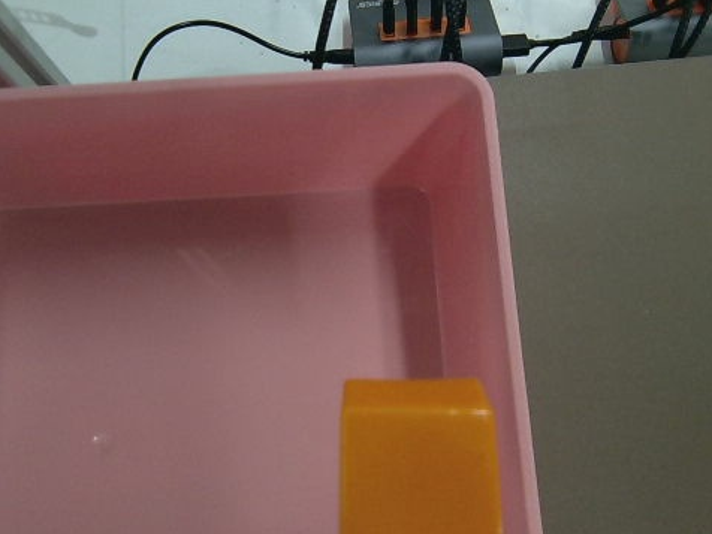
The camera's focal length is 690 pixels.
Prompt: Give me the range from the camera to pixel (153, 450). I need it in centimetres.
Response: 30.3 centimetres

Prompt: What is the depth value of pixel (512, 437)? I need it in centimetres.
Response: 21.5 centimetres

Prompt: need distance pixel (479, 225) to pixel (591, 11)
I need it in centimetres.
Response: 30.8 centimetres

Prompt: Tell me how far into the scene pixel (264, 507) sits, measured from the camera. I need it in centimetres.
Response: 29.7 centimetres

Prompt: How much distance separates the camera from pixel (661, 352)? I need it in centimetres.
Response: 31.4 centimetres

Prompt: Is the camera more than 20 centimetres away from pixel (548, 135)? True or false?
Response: True

